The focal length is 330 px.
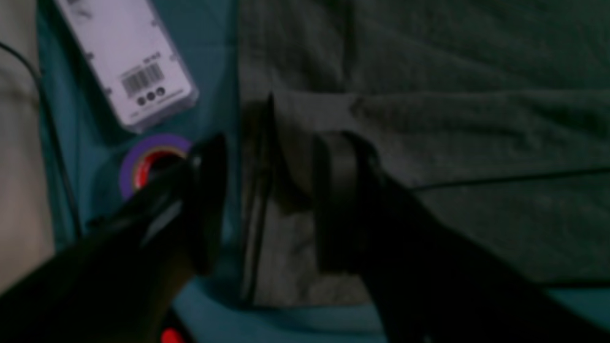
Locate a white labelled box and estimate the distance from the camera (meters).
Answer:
(121, 41), 0.186 meters

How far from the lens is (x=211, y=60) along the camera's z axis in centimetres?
20.3

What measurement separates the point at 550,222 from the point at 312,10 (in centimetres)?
18.7

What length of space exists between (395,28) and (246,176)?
12.4cm

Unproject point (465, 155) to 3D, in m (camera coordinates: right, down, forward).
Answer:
(0.093, -0.009, 0.202)

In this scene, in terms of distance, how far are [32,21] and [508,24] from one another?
294 mm

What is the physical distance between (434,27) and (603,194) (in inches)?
5.38

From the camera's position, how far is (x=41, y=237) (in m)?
0.20

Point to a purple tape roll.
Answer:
[155, 163]

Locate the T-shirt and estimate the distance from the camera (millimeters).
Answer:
[464,84], 204 millimeters

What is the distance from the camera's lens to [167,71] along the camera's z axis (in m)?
0.19

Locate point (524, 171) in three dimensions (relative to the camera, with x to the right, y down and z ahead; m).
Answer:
(0.127, 0.000, 0.203)

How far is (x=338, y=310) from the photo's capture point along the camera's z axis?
0.20 metres

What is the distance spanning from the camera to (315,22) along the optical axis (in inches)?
8.06

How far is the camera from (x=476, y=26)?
206 mm

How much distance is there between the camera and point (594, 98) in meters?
0.20

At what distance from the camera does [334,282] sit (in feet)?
0.64
